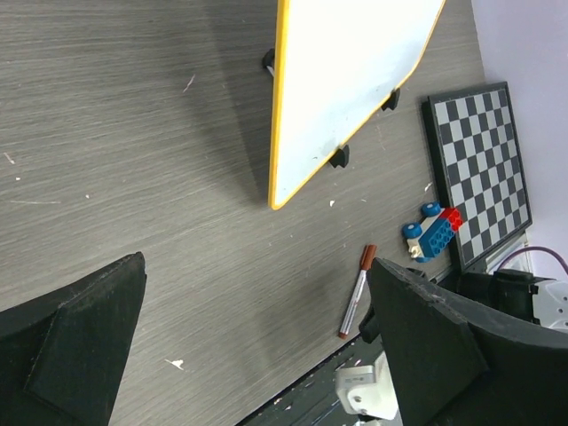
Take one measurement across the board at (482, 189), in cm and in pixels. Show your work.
Actual size ≈ 31.0 cm
Endpoints: (463, 91), (494, 250)
Size in the image = sqrt((494 - 463)^2 + (250 - 91)^2) = 162 px
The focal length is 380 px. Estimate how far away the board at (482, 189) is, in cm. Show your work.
Depth = focal length * actual size / size in the image = 380 * 31.0 / 162 = 72.7 cm
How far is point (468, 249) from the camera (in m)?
0.686
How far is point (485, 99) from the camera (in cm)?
73.8
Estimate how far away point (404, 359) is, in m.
0.112
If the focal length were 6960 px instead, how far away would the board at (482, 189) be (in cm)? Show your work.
Depth = focal length * actual size / size in the image = 6960 * 31.0 / 162 = 1331.9 cm
